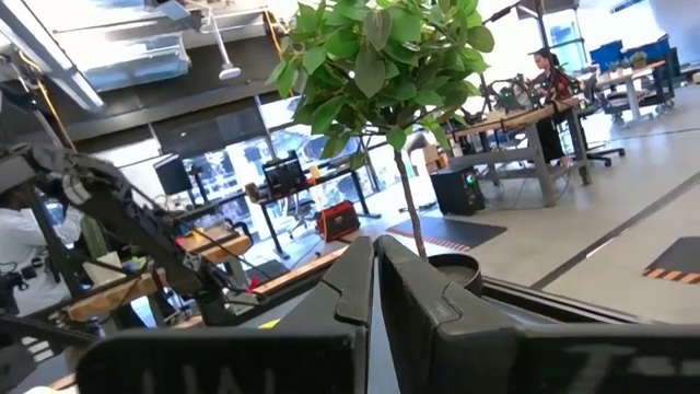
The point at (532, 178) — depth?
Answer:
3.87 m
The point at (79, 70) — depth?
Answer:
3.49 m
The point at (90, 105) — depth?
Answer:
3.99 m
